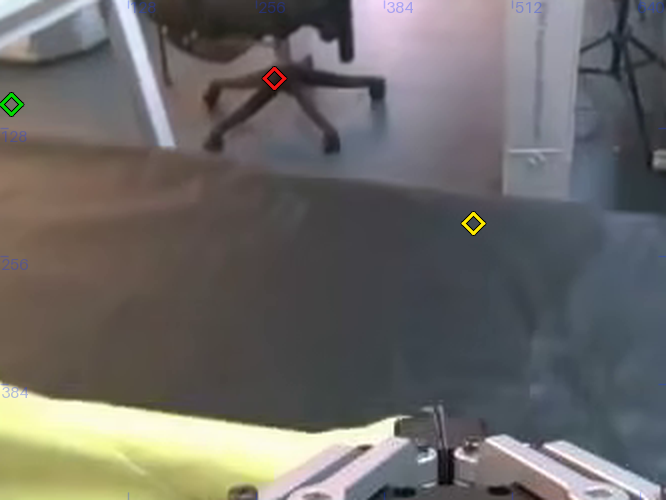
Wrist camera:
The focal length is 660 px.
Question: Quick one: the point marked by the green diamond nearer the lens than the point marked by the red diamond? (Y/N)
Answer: N.

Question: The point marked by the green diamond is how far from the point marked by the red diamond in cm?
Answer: The distance is about 103.5 cm.

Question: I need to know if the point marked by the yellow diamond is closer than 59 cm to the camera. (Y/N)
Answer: Y.

